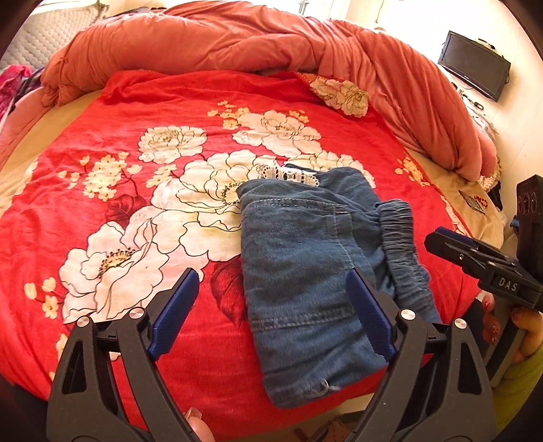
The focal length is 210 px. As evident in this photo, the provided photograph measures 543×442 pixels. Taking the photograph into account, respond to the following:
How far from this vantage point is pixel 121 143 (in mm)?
254

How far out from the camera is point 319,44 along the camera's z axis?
1.382 ft

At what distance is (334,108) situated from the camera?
474mm

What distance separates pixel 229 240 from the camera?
18.8 cm

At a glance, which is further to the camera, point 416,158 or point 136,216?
point 416,158

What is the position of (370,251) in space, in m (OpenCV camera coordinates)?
(0.083, 0.028, 0.161)

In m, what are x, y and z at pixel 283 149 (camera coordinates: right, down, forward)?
(0.019, -0.107, 0.319)

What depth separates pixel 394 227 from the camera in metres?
0.163

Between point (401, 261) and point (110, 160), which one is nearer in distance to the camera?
point (401, 261)

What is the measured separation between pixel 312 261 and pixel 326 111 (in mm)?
464

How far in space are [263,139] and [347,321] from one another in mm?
290

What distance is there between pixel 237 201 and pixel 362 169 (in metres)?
0.236

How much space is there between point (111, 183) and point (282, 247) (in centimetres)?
22.8

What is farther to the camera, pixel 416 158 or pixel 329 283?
pixel 416 158

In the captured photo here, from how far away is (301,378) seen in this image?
96mm

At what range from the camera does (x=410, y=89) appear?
424mm

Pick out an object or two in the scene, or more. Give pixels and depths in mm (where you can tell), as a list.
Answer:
- rumpled salmon-pink duvet (237, 36)
- dark screen (475, 65)
- red bedspread (169, 112): 344 mm

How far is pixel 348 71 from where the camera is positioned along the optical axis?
0.485 metres
